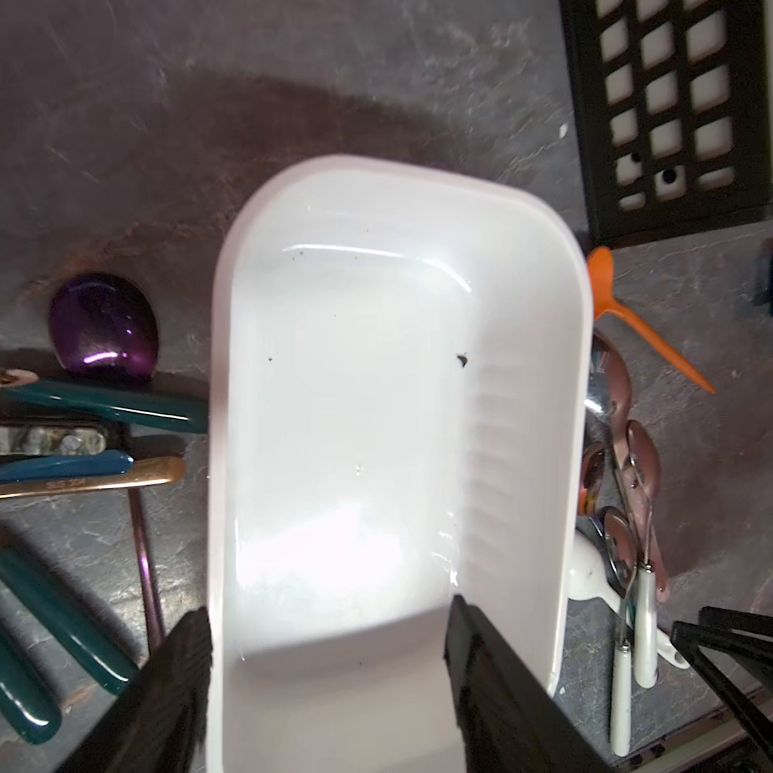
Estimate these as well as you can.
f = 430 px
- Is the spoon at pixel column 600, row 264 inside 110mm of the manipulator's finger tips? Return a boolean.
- False
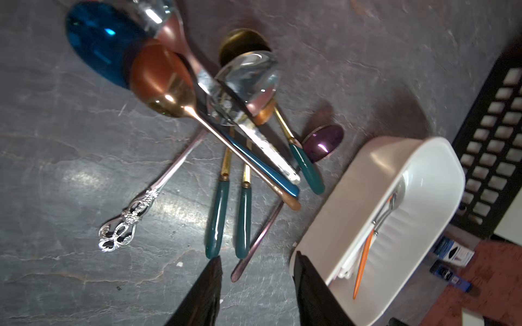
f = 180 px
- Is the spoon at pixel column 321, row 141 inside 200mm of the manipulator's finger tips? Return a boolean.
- True
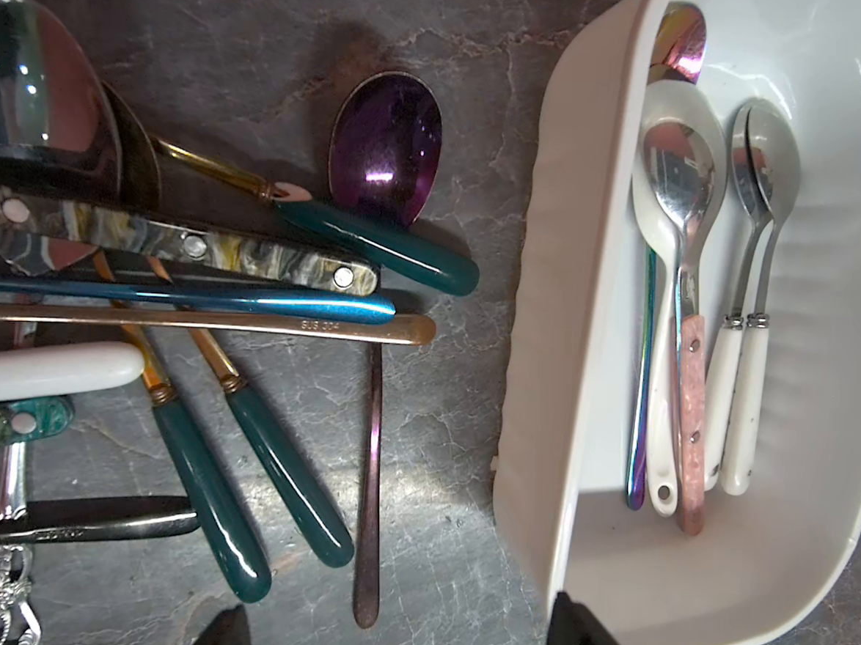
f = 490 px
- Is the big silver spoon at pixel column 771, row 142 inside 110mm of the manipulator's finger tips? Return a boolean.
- False
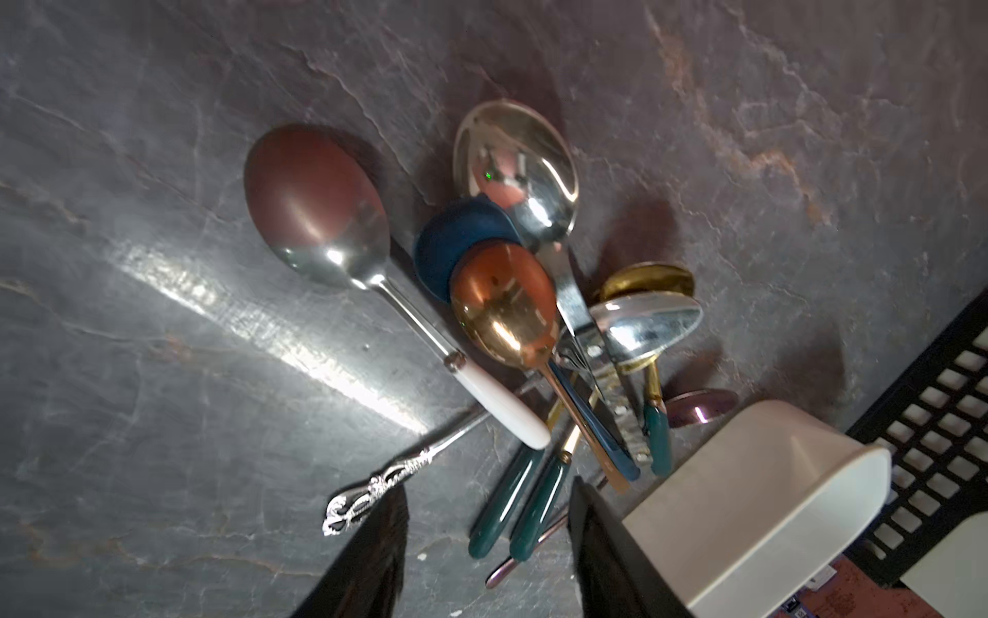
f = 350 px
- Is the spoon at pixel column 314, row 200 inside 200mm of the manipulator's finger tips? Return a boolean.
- True
